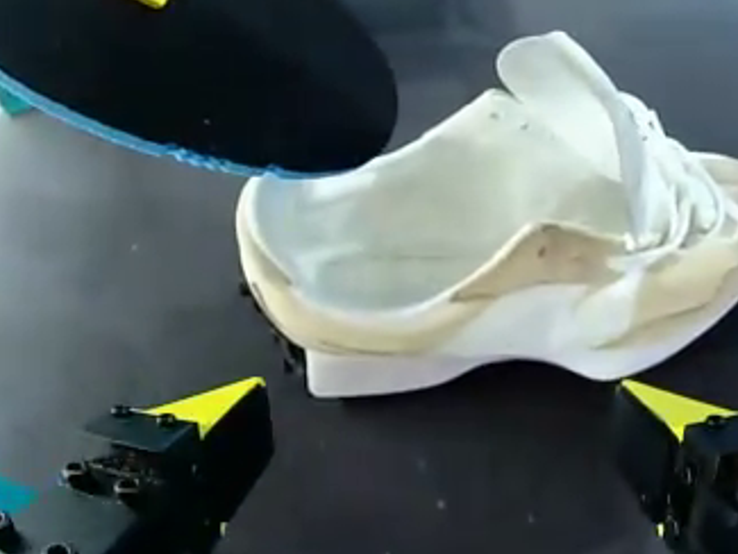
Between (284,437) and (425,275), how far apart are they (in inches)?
4.83

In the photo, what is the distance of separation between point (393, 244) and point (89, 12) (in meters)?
0.154

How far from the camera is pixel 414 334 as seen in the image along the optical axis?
0.598 ft

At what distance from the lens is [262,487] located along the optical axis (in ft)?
0.787

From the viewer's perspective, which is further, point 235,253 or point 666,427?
point 235,253

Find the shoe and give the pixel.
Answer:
(514, 228)

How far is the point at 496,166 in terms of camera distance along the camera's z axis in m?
0.206

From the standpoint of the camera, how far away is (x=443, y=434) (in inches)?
9.30

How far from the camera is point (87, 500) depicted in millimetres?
62

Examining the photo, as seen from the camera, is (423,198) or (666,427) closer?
(666,427)

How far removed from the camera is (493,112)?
182mm

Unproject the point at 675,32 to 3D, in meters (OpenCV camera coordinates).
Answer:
(0.285, -0.225, 0.341)

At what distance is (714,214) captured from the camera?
0.169 m

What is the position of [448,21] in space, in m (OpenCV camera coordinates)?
(0.069, -0.235, 0.394)

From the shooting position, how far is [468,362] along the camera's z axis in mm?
236

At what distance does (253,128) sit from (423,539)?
0.202 meters

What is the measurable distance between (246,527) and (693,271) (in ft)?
0.845

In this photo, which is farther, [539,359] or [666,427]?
[539,359]
